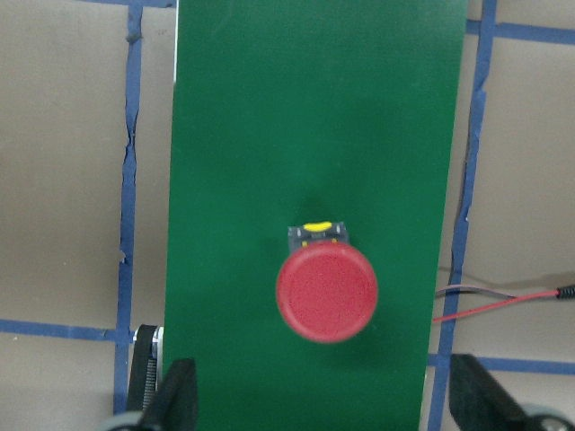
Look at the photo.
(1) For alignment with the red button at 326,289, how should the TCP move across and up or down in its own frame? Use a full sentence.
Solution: For a straight-on approach to the red button at 326,289, shift the end effector 0 centimetres right and 3 centimetres up.
